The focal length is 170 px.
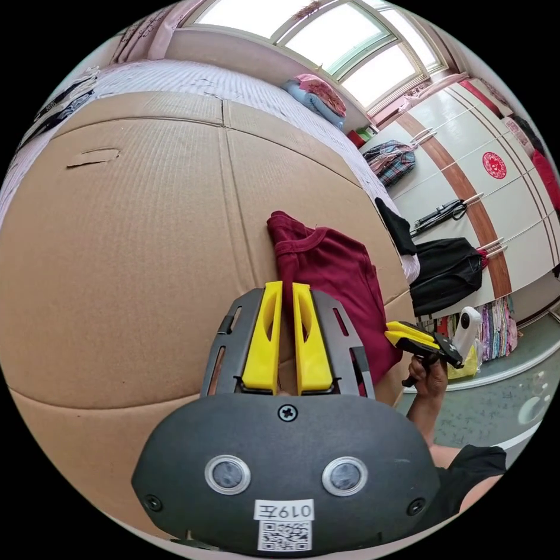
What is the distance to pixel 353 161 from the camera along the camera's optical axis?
115.4 centimetres

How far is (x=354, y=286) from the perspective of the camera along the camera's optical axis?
358mm

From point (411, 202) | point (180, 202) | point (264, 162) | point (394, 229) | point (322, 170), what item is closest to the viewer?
point (180, 202)

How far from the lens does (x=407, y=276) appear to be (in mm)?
901

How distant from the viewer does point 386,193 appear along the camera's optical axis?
1.402m

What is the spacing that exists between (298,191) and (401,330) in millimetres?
453

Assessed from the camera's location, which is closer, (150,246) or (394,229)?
(150,246)

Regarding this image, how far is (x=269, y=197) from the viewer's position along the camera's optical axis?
0.348 m

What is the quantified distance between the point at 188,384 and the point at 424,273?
2.561 m

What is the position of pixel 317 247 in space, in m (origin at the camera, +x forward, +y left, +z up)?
(0.325, -0.075, 0.066)

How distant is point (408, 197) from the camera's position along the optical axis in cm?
191.2

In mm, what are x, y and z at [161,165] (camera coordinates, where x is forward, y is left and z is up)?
(229, 230, 222)

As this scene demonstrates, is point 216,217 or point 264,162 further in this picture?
point 264,162

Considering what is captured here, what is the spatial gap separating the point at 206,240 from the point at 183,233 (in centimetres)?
3.7

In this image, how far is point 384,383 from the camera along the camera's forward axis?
381mm

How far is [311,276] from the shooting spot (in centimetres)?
30.3

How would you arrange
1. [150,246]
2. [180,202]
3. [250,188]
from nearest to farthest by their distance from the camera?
[150,246], [180,202], [250,188]

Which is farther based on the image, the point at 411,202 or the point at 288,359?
the point at 411,202

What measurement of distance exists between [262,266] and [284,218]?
0.344 feet

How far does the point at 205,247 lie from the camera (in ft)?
0.766

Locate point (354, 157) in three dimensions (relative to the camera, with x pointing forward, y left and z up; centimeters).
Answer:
(127.0, -70.9, 118.6)

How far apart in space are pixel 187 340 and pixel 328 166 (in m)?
0.852

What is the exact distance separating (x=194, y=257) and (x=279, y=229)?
0.152 metres
